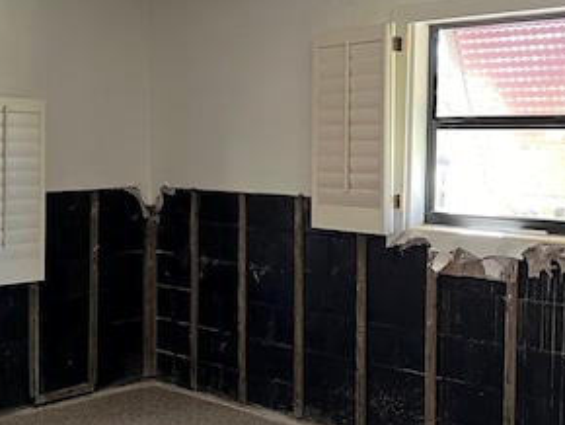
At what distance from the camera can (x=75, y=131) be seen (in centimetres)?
493

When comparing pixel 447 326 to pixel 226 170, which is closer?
pixel 447 326

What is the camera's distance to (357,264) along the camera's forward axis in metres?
4.37

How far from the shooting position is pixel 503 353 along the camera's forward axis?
3909 millimetres

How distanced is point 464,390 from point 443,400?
0.13 meters

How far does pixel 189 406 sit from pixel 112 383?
0.58 m

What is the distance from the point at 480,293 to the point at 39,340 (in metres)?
2.41

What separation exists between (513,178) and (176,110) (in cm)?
213

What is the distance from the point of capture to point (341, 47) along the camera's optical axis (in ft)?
14.0

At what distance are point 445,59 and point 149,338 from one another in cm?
251

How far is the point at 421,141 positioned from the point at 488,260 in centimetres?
65

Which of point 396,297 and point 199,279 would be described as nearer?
point 396,297

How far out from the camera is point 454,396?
4.08 metres

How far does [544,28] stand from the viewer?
12.4 ft

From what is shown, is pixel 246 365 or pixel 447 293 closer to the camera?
pixel 447 293

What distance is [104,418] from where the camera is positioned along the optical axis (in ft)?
15.4

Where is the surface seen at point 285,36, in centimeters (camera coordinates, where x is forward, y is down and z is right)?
(462, -92, 1)

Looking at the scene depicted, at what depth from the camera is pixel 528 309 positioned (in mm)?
3820

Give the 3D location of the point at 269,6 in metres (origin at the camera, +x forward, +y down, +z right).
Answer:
(4.68, -1.09, -0.07)

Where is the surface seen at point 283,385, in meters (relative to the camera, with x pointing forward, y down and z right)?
(4.77, 0.93, 0.00)

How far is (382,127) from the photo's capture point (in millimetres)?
4118
